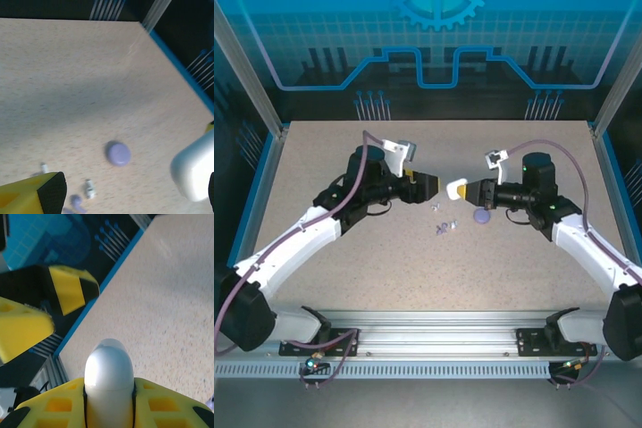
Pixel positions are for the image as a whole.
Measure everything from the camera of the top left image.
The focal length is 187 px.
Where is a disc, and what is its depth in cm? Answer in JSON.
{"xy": [119, 154], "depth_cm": 37.4}
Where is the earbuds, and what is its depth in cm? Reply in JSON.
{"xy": [78, 205], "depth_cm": 30.4}
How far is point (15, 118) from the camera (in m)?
0.33
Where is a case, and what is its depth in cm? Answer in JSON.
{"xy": [205, 162], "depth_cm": 12.7}
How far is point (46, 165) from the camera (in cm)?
31.4
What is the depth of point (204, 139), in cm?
13.3
